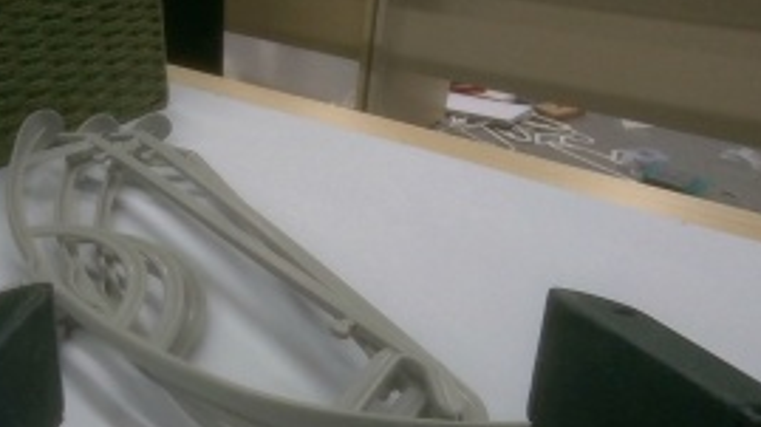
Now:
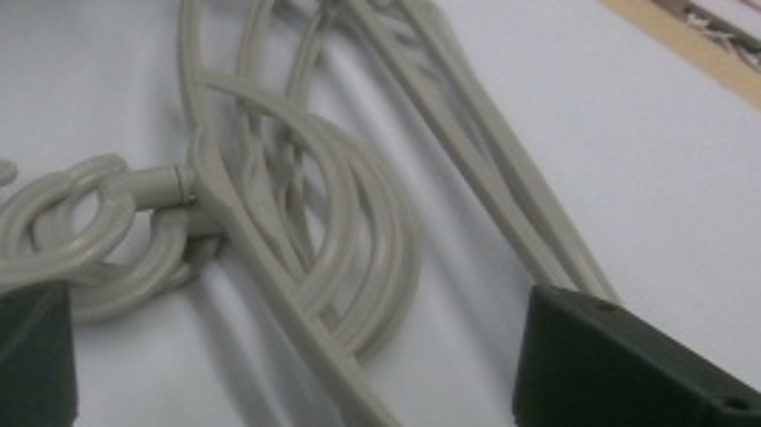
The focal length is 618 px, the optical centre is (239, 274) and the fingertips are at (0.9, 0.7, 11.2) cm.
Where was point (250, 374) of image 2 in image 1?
[107, 397]
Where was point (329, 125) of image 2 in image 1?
[129, 236]
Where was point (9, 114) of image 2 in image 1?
out of view
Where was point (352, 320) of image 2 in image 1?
[165, 338]
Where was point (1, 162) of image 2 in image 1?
out of view
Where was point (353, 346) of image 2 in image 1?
[166, 346]
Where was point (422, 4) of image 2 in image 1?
[177, 152]
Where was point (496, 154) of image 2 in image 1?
[256, 231]
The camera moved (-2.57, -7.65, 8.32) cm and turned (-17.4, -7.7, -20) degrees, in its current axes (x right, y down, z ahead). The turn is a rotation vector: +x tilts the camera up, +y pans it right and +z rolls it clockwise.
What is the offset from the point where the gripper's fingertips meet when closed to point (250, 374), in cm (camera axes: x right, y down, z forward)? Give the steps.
In image 1: (107, 397)
Lens distortion: small
With the camera's turn undone = (107, 397) rotated by (17.4, 7.7, 20) degrees = (190, 173)
Shift in y = 173 - 374 = -201 px
Pixels from centre = 173 - 274 = -101 px
Depth = (focal length * move down - pixels from centre * move ahead) / shift = (618 * (-7.65) - (-101) * 8.32) / (-201) = (-4727.7 - (-840.32)) / (-201) = -3887.38 / (-201) = 19.3 cm
Right of the camera = (x - centre x) * depth / focal length = (250 - 239) * 19.3 / 618 = 0.3 cm
Down from the camera = (y - centre y) * depth / focal length = (374 - 274) * 19.3 / 618 = 3.1 cm
Offset = (right, down, depth) - fingertips = (0.3, 3.1, 19.3) - (0.9, 0.7, 11.2) = (-0.6, 2.4, 8.1) cm
Between the fingers? no
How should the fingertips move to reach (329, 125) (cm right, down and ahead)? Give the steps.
In image 1: (129, 236)
Lens distortion: small
With the camera's turn undone = (129, 236) rotated by (17.4, 7.7, 20) degrees = (262, 19)
Shift in y = 19 - 125 = -106 px
Pixels from centre = 19 - 274 = -255 px
Depth = (focal length * move down - pixels from centre * move ahead) / shift = (618 * (-7.65) - (-255) * 8.32) / (-106) = (-4727.7 - (-2121.6)) / (-106) = -2606.1 / (-106) = 24.6 cm
Right of the camera = (x - centre x) * depth / focal length = (329 - 239) * 24.6 / 618 = 3.6 cm
Down from the camera = (y - centre y) * depth / focal length = (125 - 274) * 24.6 / 618 = -5.9 cm
Offset = (right, down, depth) - fingertips = (3.6, -5.9, 24.6) - (0.9, 0.7, 11.2) = (2.7, -6.6, 13.4) cm
Between the fingers? no
